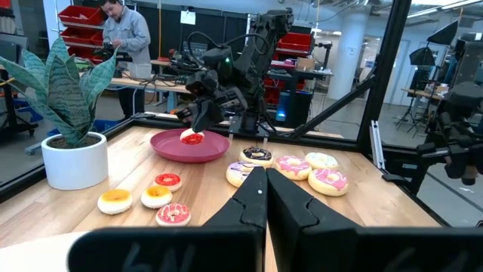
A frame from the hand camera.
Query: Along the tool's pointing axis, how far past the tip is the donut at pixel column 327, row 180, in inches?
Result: 13.4
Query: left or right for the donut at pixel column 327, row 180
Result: right
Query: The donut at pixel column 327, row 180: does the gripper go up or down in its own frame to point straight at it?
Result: down
